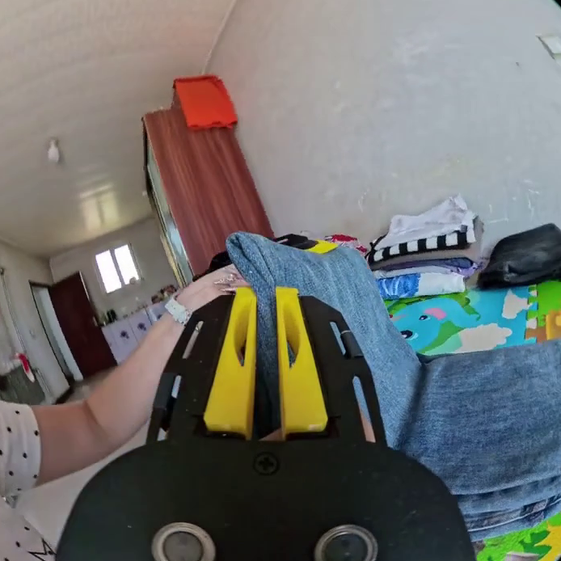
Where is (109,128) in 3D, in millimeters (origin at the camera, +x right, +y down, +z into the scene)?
(-2163, -2011, 2052)

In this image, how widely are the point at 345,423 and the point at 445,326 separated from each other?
2.267ft

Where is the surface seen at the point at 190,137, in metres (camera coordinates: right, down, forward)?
(-0.822, -1.353, 1.799)

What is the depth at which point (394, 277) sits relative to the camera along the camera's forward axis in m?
0.925

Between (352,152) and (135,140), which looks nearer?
(352,152)

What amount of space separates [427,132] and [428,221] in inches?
18.23

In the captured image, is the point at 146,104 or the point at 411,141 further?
the point at 146,104

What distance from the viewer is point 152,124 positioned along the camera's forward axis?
1.617 meters

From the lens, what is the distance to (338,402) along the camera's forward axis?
6.3 cm

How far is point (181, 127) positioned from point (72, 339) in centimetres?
485.2

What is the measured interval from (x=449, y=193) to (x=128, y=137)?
3.686 meters

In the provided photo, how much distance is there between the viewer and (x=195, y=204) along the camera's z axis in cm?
175.8

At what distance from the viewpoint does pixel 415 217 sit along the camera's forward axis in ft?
3.334

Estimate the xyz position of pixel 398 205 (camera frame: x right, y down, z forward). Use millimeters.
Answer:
(673, -425, 1166)

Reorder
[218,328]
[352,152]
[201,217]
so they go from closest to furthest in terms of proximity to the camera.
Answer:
[218,328]
[352,152]
[201,217]

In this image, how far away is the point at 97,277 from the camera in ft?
13.166

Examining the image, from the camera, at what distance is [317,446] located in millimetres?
47

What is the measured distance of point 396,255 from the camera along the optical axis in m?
0.883

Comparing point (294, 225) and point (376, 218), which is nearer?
point (376, 218)

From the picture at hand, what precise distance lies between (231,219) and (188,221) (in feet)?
1.217

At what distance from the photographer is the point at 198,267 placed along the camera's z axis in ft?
5.675

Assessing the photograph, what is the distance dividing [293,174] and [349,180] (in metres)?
0.518

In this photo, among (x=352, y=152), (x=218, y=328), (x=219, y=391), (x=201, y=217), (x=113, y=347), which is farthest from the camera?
(x=113, y=347)
